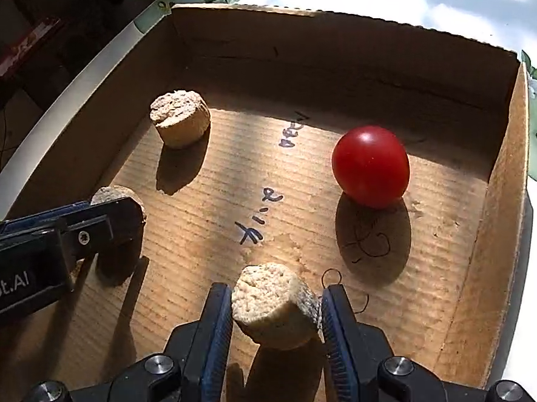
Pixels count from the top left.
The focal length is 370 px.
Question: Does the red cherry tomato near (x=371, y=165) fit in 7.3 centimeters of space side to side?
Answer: Yes.

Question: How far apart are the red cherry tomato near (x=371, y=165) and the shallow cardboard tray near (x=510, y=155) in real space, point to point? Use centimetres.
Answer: About 5.6 centimeters, straight-line.

